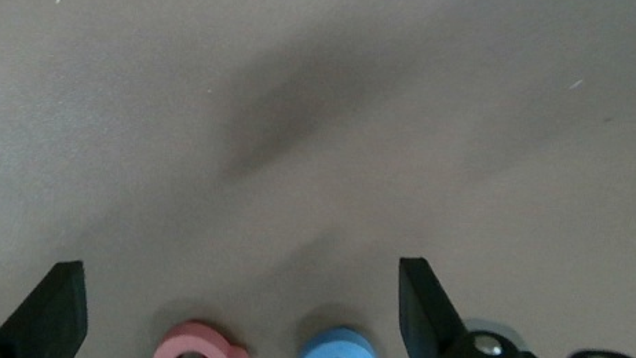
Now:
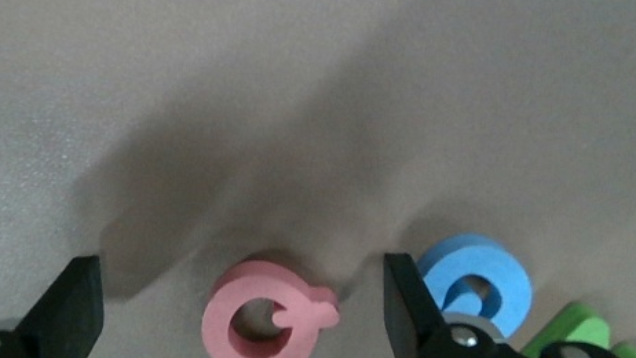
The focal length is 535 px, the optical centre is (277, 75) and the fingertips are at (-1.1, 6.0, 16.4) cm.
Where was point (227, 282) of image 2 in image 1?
[173, 337]
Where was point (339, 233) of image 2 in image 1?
[254, 314]
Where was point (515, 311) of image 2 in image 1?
out of view
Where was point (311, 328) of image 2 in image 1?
out of view
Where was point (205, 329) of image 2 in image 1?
out of view
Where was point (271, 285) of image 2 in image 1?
[202, 344]
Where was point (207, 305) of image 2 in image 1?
[157, 349]
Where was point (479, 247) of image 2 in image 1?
[347, 342]
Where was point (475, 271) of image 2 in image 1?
[342, 357]
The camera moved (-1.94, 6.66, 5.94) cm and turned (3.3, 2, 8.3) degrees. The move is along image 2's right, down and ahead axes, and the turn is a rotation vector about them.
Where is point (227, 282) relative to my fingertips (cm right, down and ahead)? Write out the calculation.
In image 1: (173, 337)
Lens distortion: small
Without the rotation = (173, 337) rotated by (-3.3, -2, -8.3) degrees = (193, 392)
Parallax in y = 392 - 282 = 110 px
Pixels from centre = 392 - 75 = 317 px
Depth = (focal length * move down - pixels from centre * move ahead) / parallax = (535 * 6.66 - 317 * 5.94) / 110 = (3563.1 - 1882.98) / 110 = 1680.12 / 110 = 15.3 cm
Right of the camera = (x - centre x) * depth / focal length = (227 - 277) * 15.3 / 535 = -1.4 cm
Down from the camera = (y - centre y) * depth / focal length = (282 - 75) * 15.3 / 535 = 5.9 cm
From the fingertips = (right, down, depth) - fingertips = (-1.4, 5.9, 15.3) - (-1.1, 6.0, 16.4) = (-0.3, -0.1, -1.1) cm
If I closed now, would that point be between the fingertips? yes
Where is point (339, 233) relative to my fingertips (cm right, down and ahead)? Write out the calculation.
In image 1: (254, 314)
Lens distortion: small
Without the rotation = (254, 314) rotated by (-3.3, -2, -8.3) degrees = (272, 354)
Parallax in y = 354 - 233 = 121 px
Pixels from centre = 354 - 75 = 279 px
Depth = (focal length * move down - pixels from centre * move ahead) / parallax = (535 * 6.66 - 279 * 5.94) / 121 = (3563.1 - 1657.26) / 121 = 1905.84 / 121 = 15.8 cm
Right of the camera = (x - centre x) * depth / focal length = (339 - 277) * 15.8 / 535 = 1.8 cm
Down from the camera = (y - centre y) * depth / focal length = (233 - 75) * 15.8 / 535 = 4.7 cm
From the fingertips = (right, down, depth) - fingertips = (1.8, 4.7, 15.8) - (-1.1, 6.0, 16.4) = (2.9, -1.3, -0.6) cm
If I closed now, would that point be between the fingertips? maybe
